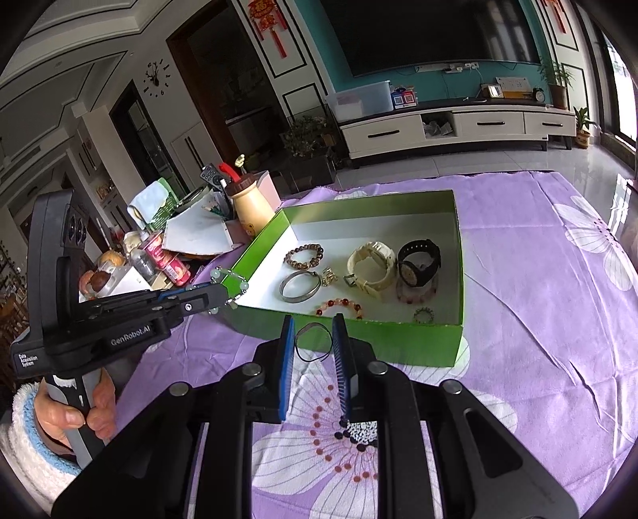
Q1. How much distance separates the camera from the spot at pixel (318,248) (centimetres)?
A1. Somewhere near 39.4 centimetres.

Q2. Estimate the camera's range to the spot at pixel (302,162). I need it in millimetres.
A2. 1732 millimetres or so.

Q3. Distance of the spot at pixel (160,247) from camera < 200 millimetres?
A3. No

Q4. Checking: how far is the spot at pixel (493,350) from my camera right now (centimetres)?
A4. 17.8 centimetres.

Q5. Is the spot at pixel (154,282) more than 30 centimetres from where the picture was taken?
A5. Yes

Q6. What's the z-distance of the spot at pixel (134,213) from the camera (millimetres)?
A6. That's 505 millimetres.

